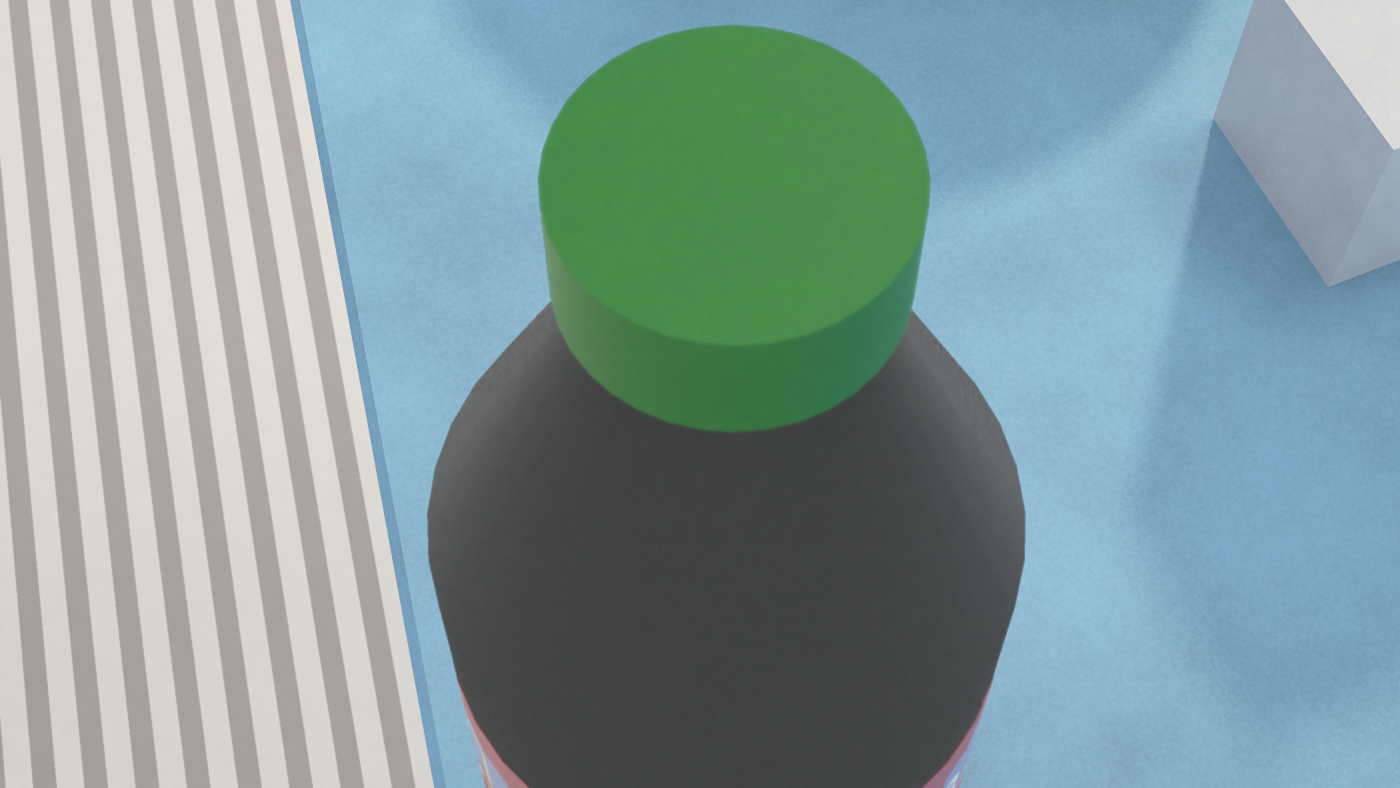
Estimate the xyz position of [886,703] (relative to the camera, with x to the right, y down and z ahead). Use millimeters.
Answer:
(17, 28, 193)

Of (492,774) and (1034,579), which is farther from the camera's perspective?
(1034,579)

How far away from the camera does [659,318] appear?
0.154 m

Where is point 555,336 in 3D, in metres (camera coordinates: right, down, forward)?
(-0.013, -0.005, 0.183)

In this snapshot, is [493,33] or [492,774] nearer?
[492,774]

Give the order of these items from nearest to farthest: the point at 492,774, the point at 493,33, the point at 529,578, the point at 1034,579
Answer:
the point at 529,578 → the point at 492,774 → the point at 1034,579 → the point at 493,33

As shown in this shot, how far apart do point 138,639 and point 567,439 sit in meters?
0.956

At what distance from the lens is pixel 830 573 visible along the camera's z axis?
0.182 metres

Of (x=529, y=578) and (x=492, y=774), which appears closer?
(x=529, y=578)

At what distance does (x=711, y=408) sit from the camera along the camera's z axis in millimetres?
162

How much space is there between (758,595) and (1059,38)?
25.1 centimetres

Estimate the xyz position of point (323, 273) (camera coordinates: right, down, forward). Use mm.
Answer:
(-214, -69, 1199)

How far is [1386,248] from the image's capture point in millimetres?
375

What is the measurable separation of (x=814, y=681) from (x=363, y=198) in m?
0.222

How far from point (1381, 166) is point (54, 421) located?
3.048ft

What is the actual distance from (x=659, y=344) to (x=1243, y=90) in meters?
0.255

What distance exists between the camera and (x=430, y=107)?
399 mm

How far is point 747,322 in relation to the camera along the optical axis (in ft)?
0.506

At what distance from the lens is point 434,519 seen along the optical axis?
0.208 m

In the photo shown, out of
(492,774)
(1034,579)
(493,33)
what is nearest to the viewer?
(492,774)

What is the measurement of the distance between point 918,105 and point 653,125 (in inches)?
9.55

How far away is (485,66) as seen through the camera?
0.404m

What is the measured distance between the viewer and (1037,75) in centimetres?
40.3
